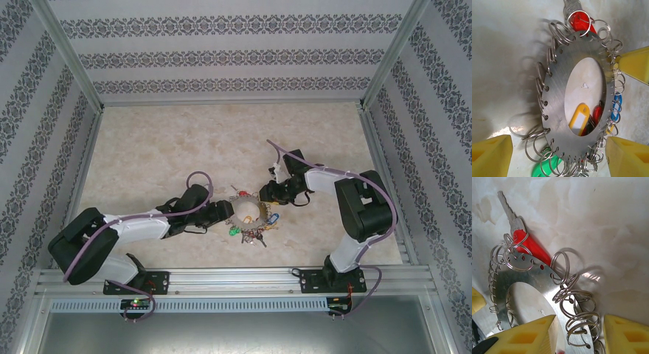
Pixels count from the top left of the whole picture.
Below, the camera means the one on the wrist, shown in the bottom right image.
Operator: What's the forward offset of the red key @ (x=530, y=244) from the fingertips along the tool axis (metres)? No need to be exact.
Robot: 0.04 m
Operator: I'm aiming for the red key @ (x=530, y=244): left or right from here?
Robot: left
